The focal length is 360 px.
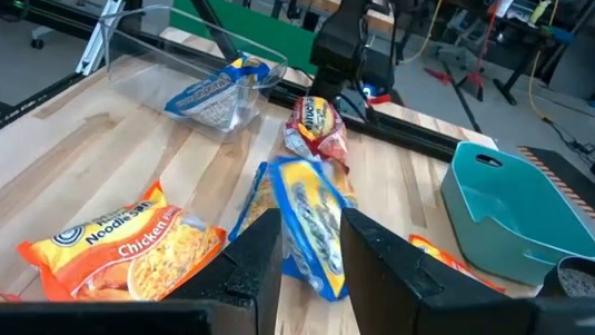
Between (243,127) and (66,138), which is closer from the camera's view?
(66,138)

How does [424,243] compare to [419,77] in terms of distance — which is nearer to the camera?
[424,243]

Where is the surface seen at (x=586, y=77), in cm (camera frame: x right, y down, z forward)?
(317.6, -99.1, 405.2)

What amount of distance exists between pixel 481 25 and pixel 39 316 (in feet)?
14.10

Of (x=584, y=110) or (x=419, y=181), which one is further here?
(x=584, y=110)

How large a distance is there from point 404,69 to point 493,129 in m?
1.07

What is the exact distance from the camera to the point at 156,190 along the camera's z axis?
1.205ft

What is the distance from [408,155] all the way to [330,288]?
383mm

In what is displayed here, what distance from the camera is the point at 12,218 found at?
1.056 feet

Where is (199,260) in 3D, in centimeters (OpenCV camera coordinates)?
(-9.0, 8.6, 33.0)

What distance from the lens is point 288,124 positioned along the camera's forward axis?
54.7cm

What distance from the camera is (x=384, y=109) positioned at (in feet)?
2.52

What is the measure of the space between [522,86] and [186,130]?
15.426 ft

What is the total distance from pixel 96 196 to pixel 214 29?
341 mm

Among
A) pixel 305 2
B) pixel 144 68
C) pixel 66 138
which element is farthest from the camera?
pixel 305 2

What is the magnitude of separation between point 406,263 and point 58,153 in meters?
0.44

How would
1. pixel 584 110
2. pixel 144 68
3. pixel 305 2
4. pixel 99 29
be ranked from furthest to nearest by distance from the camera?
1. pixel 584 110
2. pixel 305 2
3. pixel 99 29
4. pixel 144 68

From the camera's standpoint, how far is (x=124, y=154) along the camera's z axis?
0.43m

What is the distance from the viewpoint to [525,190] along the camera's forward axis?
576mm

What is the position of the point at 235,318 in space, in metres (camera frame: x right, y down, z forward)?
(-0.008, 0.020, 0.047)

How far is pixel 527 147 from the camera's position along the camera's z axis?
3091mm

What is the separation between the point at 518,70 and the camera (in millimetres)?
3791

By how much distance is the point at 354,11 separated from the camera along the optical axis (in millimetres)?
549
